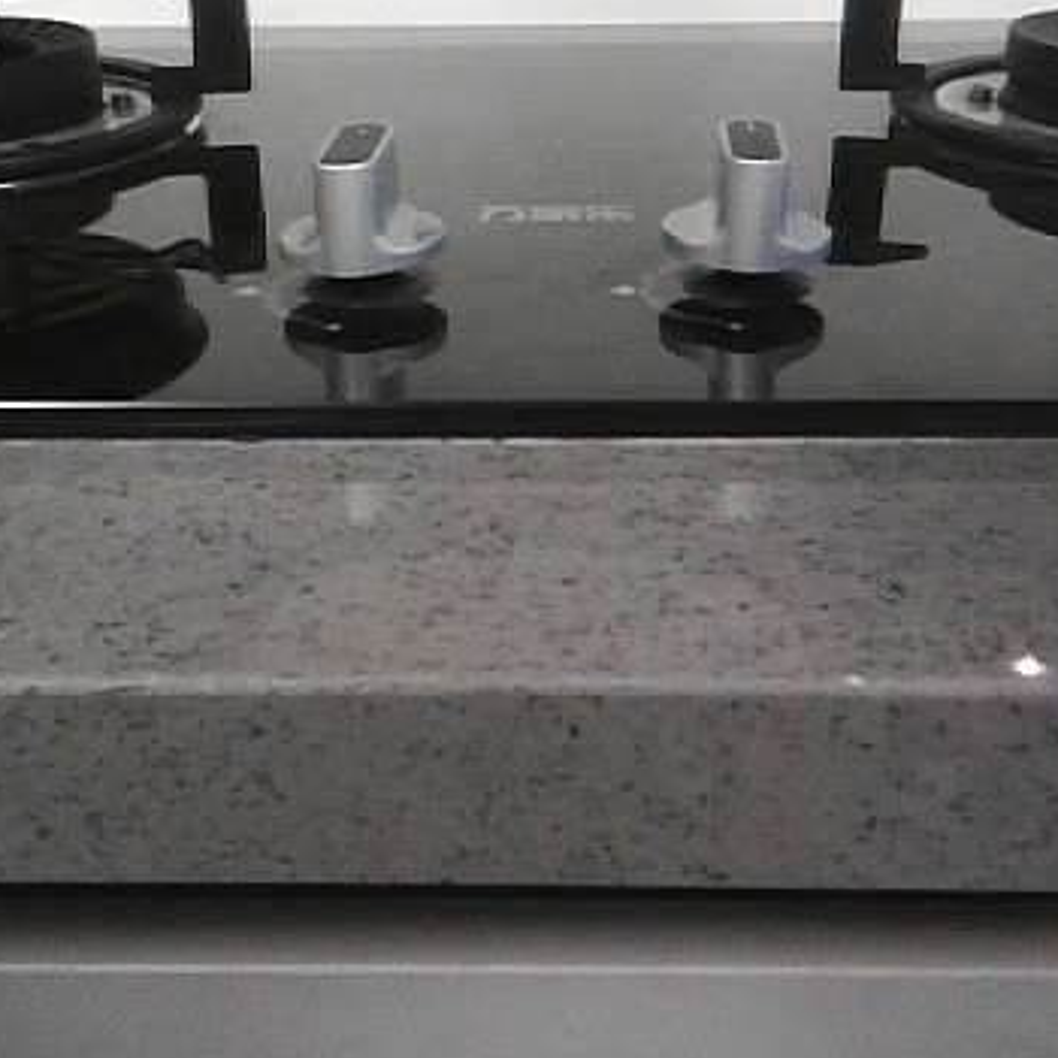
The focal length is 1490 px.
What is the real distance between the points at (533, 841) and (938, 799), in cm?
6.5
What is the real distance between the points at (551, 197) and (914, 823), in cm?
61.3
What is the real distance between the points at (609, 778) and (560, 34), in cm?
60.8
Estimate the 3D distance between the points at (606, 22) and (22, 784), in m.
0.619
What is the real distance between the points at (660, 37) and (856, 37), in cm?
26.5
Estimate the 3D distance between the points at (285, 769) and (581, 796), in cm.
4.8
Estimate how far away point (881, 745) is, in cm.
23.3
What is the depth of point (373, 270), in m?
0.350
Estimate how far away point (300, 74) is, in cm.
79.6
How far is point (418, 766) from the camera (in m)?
0.237
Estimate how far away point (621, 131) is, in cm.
80.3
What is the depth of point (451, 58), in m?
0.794
